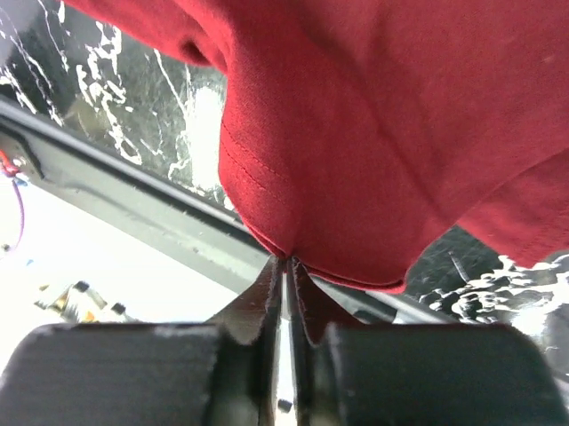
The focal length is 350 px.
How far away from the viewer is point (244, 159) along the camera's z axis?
0.148 meters

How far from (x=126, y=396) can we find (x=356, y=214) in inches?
5.74

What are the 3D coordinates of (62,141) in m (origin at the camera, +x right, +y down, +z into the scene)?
(-0.239, -0.080, 0.365)

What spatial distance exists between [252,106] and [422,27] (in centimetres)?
7.3

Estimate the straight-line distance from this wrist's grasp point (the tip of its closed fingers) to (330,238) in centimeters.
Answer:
2.7

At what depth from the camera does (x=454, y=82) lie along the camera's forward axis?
0.471ft

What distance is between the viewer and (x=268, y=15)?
0.138m

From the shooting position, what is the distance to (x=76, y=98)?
296mm

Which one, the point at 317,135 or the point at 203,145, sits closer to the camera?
the point at 317,135

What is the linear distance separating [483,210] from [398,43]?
93 mm

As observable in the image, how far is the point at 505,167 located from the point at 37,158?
1.587 ft

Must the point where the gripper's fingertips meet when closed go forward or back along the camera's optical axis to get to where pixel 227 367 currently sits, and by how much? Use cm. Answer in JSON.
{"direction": "back", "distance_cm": 10.3}

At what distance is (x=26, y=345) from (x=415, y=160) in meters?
0.163

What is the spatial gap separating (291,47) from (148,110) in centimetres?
16.4

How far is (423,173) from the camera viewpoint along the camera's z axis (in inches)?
6.61

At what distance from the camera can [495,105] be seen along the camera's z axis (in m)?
0.144

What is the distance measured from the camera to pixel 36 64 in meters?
0.286

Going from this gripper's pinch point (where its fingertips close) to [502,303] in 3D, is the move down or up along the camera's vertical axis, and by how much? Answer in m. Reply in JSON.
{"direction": "down", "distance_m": 0.041}

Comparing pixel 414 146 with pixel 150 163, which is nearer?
pixel 414 146

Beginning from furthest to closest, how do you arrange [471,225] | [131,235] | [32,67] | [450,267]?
[131,235]
[32,67]
[450,267]
[471,225]

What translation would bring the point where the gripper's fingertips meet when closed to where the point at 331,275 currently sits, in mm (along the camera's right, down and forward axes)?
(22, 8, 16)

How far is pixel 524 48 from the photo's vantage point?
0.128m

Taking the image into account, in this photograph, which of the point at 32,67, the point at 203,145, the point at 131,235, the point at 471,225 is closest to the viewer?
the point at 471,225

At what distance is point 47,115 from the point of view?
0.339 metres

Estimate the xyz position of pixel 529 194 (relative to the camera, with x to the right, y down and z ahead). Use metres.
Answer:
(0.112, -0.010, 0.160)

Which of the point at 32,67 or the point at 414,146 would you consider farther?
the point at 32,67

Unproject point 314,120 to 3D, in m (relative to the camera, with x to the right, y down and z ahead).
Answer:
(0.011, -0.042, 0.150)
